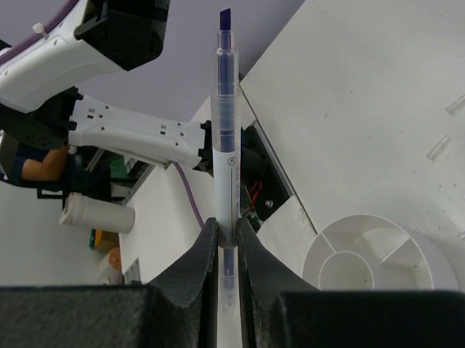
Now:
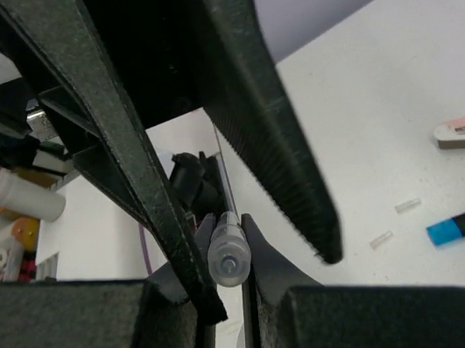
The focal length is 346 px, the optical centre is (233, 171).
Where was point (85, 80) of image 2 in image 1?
moved
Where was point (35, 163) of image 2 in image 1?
[112, 195]
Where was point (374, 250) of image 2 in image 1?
[433, 161]
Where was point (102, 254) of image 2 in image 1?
[173, 248]
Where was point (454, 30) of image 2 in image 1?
out of view
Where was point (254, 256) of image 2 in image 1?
on the gripper
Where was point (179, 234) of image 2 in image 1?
on the gripper
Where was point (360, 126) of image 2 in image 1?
[388, 42]
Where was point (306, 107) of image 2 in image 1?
[329, 45]
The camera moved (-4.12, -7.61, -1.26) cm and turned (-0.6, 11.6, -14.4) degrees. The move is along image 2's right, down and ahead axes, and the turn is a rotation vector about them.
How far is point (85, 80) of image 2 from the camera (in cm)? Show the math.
Match in image 1: it moved, so can't triangulate
Depth by eye ~ 6.1 cm
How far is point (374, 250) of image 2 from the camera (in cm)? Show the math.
Match in image 1: (433, 161)
Lens distortion: small
Corrected for the turn = (433, 161) rotated by (0.6, -11.6, 14.4) degrees = (346, 196)
Shift in y = 196 - 250 = -54 px
Pixels from centre = 196 - 171 = 25 px
Depth = (focal length * move down - pixels from centre * move ahead) / shift = (346 * (-7.61) - 25 * (-1.26)) / (-54) = (-2633.06 - (-31.5)) / (-54) = -2601.56 / (-54) = 48.2 cm
